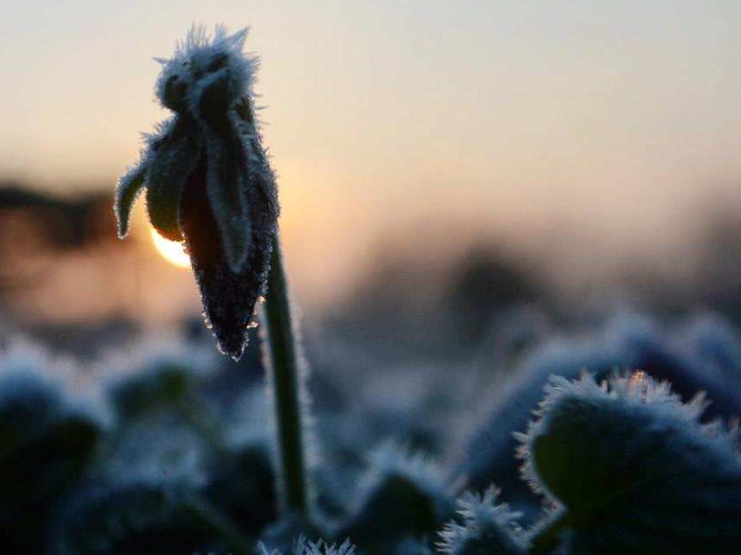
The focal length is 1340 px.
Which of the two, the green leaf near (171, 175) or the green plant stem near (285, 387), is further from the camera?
the green plant stem

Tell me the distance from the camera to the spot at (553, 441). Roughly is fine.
0.16 metres

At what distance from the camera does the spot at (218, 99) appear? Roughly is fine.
0.17 metres

